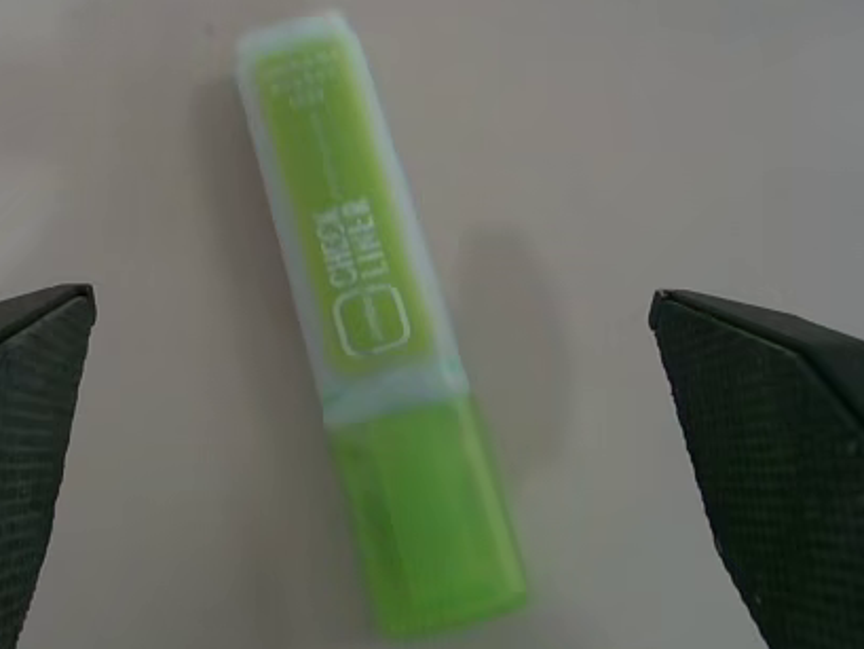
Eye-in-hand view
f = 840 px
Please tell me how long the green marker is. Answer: 10.3 centimeters.
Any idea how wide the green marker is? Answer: 2.2 centimeters.
